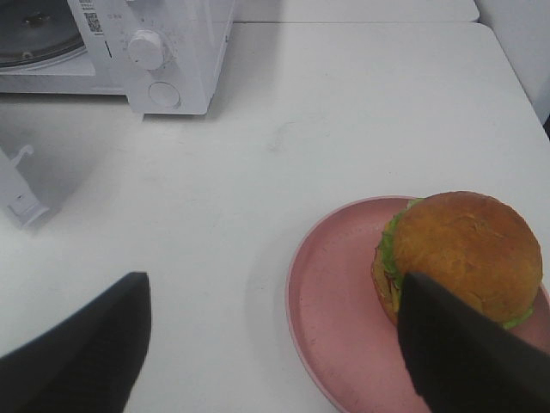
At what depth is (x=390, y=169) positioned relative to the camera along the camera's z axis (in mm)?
480

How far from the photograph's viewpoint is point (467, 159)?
19.20 inches

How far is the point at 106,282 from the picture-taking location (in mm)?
399

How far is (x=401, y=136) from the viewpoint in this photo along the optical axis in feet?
1.686

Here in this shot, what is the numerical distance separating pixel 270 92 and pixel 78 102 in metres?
0.251

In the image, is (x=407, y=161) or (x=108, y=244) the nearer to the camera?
(x=108, y=244)

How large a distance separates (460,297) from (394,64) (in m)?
0.403

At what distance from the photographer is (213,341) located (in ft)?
1.188

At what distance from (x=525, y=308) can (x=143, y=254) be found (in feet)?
1.055

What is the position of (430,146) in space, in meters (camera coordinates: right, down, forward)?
(0.181, -0.051, 0.502)

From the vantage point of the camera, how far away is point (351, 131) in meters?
0.521

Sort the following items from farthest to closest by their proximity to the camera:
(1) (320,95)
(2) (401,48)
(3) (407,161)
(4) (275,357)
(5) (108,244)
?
(2) (401,48)
(1) (320,95)
(3) (407,161)
(5) (108,244)
(4) (275,357)

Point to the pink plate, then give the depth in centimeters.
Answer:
[343, 318], 36.7 centimeters

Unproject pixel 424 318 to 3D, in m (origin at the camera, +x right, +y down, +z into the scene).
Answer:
(0.036, 0.031, 0.105)

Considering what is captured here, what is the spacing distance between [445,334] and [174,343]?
1.014 ft

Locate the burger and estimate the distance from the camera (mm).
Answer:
(465,255), 295 mm

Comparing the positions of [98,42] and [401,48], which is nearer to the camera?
[98,42]

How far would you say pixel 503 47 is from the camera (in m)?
0.630

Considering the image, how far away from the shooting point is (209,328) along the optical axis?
0.369 m
